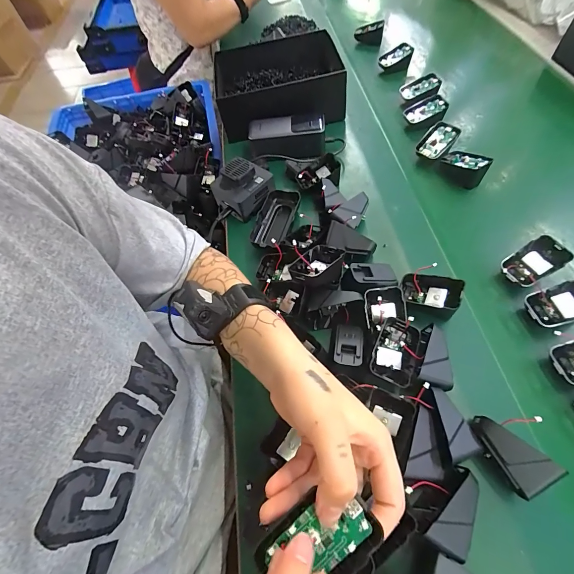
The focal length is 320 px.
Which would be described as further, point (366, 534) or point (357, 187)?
point (357, 187)

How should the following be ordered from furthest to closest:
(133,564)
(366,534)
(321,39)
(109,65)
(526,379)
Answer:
(109,65), (321,39), (526,379), (133,564), (366,534)

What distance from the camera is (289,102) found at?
586mm

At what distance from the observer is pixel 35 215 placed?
184 mm

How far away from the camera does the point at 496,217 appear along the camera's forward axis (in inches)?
30.49

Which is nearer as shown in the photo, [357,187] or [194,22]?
[357,187]

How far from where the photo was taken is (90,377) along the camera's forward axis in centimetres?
20.6

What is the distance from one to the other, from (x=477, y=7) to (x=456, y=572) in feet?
4.216

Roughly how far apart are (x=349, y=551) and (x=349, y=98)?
716 millimetres

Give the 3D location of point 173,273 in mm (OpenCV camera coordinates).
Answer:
(-120, -14, 333)

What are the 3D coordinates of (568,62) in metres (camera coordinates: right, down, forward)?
(0.577, -0.460, 0.648)

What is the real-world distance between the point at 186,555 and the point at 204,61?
108.1 centimetres

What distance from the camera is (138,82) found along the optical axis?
51.32 inches

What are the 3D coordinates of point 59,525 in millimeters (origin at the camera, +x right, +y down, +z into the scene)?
(-134, 140, 186)

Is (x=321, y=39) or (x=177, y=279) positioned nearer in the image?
(x=177, y=279)

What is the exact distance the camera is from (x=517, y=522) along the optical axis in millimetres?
276

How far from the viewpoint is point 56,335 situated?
0.186 m

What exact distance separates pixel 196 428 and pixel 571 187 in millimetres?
815

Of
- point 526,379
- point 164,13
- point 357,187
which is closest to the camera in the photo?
point 526,379

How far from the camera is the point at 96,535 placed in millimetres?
208

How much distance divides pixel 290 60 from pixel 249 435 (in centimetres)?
70.4

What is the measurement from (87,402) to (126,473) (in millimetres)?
70

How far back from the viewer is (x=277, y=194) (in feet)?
1.624
